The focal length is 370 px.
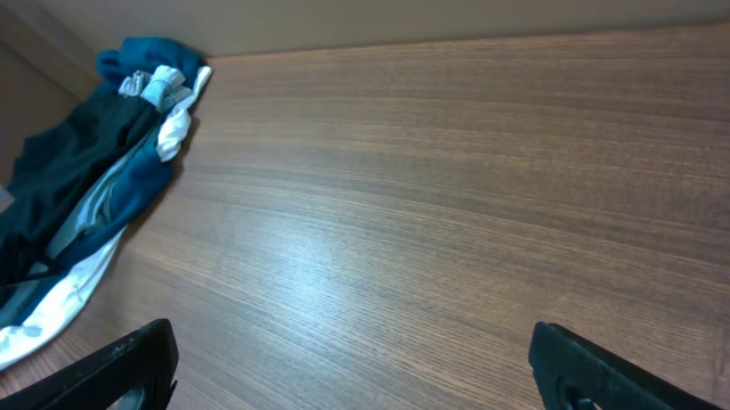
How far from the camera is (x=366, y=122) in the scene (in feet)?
1.481

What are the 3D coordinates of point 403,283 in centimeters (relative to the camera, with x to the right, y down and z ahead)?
(3.8, 7.2, 33.4)

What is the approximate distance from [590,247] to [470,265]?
0.093m

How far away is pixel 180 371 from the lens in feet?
1.244

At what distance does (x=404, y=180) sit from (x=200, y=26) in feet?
1.585

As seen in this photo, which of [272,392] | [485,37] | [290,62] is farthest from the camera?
[290,62]

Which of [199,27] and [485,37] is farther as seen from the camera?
[199,27]

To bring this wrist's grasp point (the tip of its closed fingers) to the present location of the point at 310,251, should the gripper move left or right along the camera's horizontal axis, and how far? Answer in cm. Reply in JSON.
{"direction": "left", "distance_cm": 5.3}

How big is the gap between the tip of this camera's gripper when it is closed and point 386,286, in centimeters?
24.9

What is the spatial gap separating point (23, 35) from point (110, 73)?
24.9cm

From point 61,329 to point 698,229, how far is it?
69.0cm

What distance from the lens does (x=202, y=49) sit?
0.686 metres

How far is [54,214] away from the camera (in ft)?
1.729

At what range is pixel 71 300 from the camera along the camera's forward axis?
1.603 feet

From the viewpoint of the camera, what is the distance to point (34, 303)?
0.502m

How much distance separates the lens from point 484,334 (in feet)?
0.944

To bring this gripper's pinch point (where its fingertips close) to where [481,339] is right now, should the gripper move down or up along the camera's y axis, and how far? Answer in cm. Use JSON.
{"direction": "down", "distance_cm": 7.1}

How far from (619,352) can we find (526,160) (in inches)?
6.84

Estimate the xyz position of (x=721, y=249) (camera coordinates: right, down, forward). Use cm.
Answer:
(25.1, 3.2, 25.6)

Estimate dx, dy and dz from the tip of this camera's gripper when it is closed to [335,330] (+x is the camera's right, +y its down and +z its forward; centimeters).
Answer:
(-2.3, 8.1, 24.2)

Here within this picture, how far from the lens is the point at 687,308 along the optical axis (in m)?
0.248

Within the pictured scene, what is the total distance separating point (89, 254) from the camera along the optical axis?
19.98 inches

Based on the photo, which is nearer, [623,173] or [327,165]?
[623,173]

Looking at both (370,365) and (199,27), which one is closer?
(370,365)

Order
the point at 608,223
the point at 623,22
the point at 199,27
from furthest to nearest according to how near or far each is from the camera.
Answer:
the point at 199,27
the point at 623,22
the point at 608,223

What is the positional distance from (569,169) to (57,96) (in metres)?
1.025

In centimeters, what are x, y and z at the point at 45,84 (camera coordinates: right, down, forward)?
(-69.4, -26.2, 80.4)
